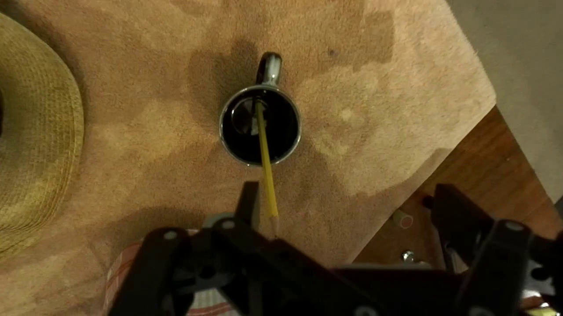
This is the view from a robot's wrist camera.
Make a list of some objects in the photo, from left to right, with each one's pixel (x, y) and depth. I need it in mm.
- straw hat: [41, 134], 300 mm
- black mug: [239, 133], 362 mm
- brown towel: [383, 91], 392 mm
- shiny metal object: [407, 256], 455 mm

